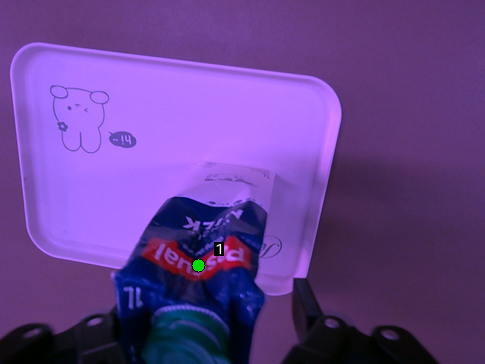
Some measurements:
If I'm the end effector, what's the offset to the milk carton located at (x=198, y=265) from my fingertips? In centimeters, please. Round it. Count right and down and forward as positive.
(-1, -3, -4)

